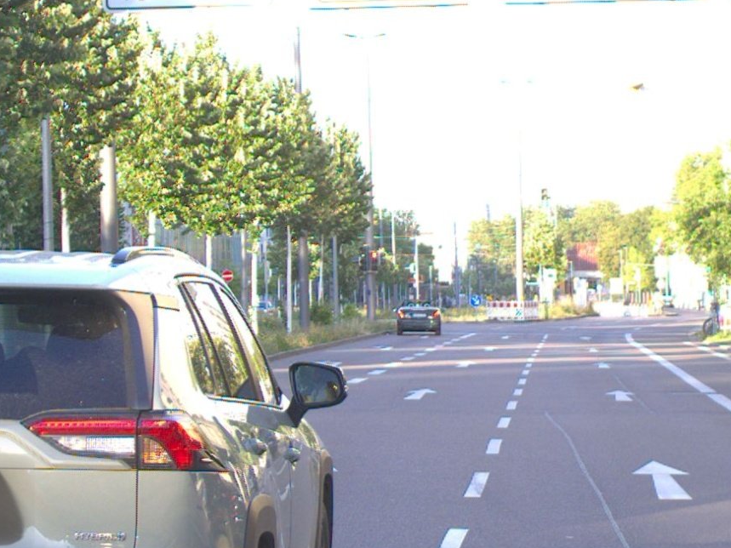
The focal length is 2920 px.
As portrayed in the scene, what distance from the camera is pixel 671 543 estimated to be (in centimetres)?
1944

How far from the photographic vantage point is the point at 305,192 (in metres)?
77.3

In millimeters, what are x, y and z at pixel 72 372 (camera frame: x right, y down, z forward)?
(-774, 258, 7698)

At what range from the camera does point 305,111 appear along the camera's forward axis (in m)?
77.8

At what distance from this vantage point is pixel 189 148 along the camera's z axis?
5703 cm

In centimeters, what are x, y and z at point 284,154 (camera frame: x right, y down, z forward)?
(-186, -273, 6713)

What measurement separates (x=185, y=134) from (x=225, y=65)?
1804 millimetres

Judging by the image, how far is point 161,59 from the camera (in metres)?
47.8

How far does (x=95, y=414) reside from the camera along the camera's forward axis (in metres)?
7.55

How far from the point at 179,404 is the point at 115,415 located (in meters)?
0.29

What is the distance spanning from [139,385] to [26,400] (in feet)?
5.00

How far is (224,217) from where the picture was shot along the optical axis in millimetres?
57626

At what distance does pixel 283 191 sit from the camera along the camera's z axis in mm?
67701

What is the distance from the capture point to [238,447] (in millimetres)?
8555

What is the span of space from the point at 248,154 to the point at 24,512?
59.5 m

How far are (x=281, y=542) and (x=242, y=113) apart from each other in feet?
191

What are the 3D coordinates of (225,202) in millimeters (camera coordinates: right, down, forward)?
(-2789, -1393, 57762)
